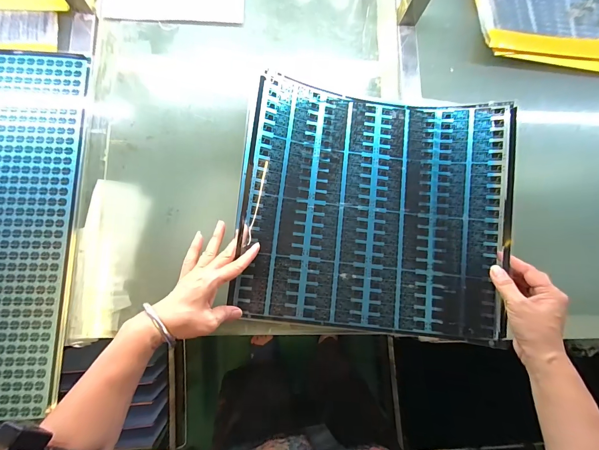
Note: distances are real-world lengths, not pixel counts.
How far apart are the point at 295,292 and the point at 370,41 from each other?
41.9cm

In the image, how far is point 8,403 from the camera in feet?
1.195

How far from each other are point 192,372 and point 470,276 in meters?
1.056

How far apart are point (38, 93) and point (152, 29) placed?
7.54 inches

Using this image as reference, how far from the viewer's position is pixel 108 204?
0.411 m

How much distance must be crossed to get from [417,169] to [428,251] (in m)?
0.125

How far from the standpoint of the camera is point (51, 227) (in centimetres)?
39.4

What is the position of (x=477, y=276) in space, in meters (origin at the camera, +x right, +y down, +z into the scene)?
(0.250, 0.073, 0.427)

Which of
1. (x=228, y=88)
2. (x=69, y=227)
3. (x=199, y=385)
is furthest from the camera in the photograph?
(x=199, y=385)

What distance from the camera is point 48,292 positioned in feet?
1.261

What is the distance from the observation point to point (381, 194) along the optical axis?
44.6cm

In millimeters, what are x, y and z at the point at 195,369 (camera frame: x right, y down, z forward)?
(-395, 546, 1114)

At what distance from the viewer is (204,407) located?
1.086m

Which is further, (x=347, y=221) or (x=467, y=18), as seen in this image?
(x=467, y=18)

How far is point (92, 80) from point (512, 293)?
2.136ft

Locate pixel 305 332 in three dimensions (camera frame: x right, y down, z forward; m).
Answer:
(0.008, 0.148, 0.411)

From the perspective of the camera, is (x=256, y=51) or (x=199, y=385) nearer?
(x=256, y=51)

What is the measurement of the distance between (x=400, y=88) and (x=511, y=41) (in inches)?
7.85

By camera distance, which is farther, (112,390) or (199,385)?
(199,385)

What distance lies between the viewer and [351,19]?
1.590ft

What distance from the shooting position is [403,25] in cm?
49.6

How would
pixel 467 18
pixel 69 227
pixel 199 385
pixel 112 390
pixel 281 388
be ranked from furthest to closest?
pixel 199 385 > pixel 281 388 > pixel 467 18 > pixel 69 227 > pixel 112 390

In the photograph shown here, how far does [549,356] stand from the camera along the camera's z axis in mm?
339
